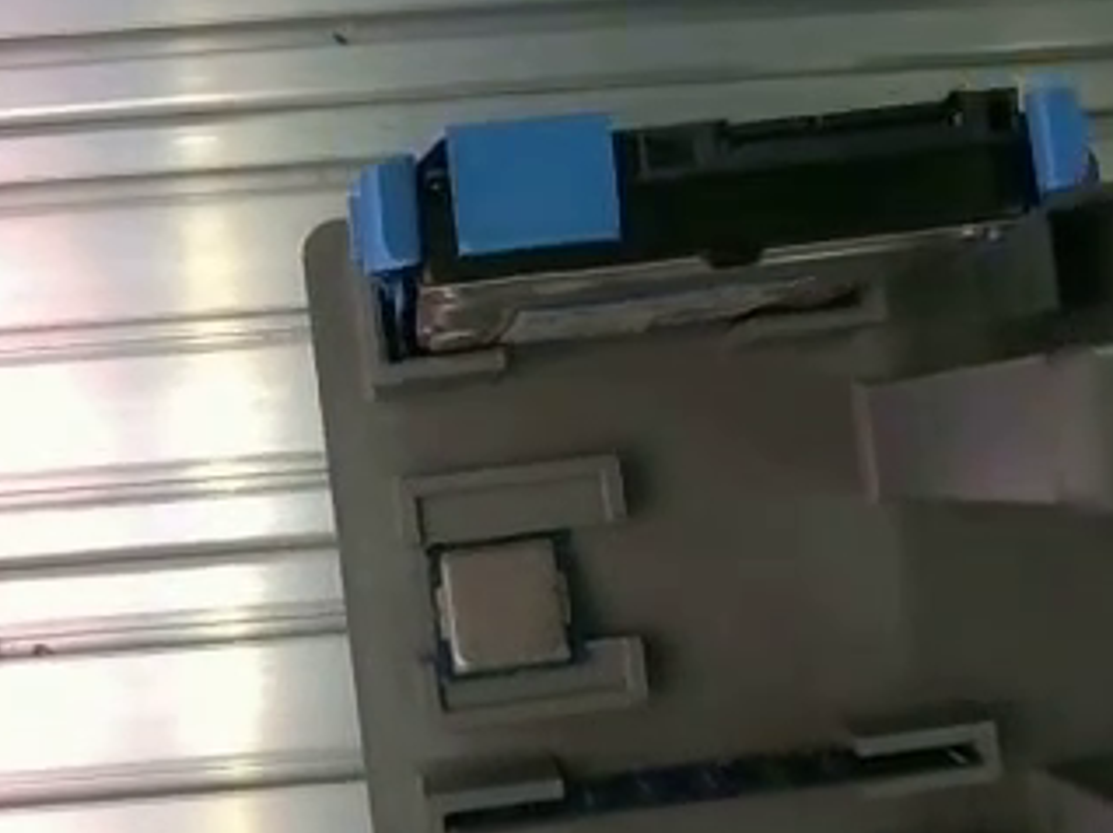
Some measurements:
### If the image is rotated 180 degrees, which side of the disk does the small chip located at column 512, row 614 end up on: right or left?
Right.

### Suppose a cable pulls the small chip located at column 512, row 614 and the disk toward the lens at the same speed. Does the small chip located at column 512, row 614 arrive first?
No.

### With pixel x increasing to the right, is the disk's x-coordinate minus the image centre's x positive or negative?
Positive.

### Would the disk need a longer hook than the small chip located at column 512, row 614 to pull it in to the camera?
No.

